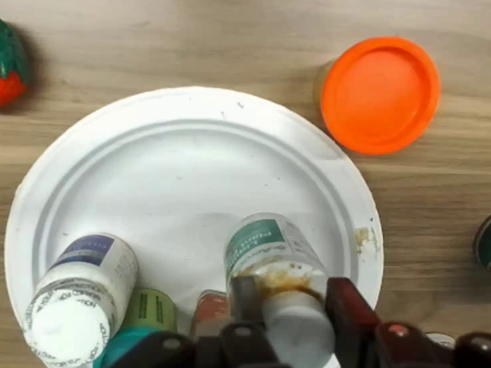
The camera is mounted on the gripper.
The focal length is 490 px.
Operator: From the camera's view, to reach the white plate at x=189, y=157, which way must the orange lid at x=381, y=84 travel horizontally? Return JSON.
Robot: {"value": "left"}
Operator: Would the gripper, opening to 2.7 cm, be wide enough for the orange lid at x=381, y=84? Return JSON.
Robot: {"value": false}
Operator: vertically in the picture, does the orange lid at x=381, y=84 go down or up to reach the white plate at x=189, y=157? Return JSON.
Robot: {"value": "down"}
